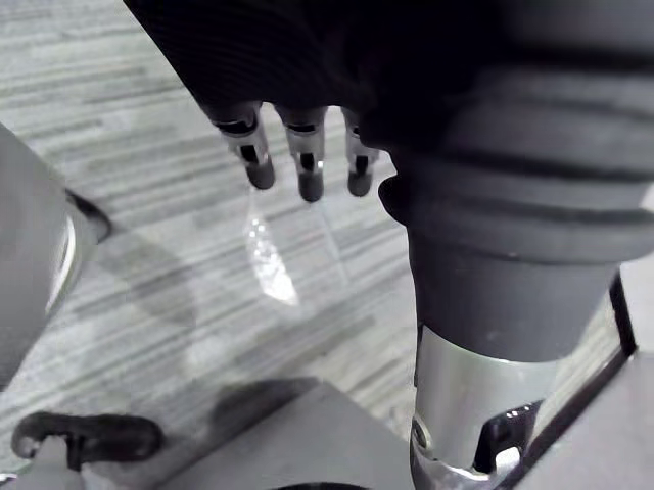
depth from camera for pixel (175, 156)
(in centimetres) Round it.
Maybe 54 cm.
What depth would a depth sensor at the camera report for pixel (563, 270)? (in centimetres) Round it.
Close to 6 cm.
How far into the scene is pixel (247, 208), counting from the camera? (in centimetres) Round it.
It's 58 cm away.
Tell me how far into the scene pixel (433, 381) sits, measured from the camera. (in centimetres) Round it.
Maybe 9 cm.
